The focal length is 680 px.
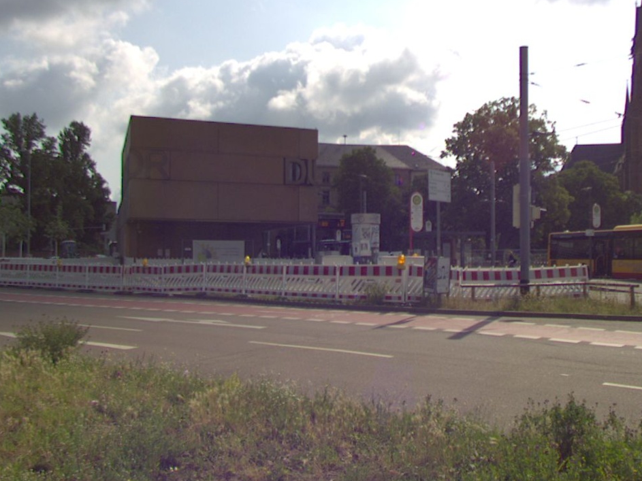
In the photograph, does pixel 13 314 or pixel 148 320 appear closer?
pixel 148 320

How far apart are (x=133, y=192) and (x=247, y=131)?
240 inches

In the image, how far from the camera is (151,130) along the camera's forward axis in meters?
32.3

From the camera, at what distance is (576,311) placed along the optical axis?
16.1m

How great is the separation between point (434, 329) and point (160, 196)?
71.9ft

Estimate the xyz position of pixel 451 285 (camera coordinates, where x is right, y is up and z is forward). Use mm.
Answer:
(3480, -1168, 17850)

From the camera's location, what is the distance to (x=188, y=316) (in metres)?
16.9

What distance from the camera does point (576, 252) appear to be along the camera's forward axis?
3771cm

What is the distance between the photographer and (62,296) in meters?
26.1

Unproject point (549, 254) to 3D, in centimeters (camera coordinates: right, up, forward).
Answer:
(1372, -79, 3985)

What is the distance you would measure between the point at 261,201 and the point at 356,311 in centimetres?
1726

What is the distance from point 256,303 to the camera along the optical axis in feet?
66.8

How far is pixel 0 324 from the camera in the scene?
623 inches

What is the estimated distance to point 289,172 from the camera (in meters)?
34.4

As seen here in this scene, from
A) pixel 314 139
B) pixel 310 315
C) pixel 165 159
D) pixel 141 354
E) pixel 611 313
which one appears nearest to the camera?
pixel 141 354

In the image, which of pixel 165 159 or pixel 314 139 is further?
pixel 314 139

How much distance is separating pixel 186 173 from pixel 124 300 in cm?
1025

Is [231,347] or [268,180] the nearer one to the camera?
[231,347]

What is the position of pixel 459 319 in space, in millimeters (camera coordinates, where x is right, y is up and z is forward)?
(3078, -1704, 14900)

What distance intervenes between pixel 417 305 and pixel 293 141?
1906cm

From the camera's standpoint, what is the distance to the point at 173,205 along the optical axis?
32502 mm

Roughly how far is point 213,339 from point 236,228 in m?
25.3

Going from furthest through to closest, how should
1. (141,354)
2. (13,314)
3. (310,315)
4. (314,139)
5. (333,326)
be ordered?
(314,139) > (13,314) > (310,315) > (333,326) > (141,354)
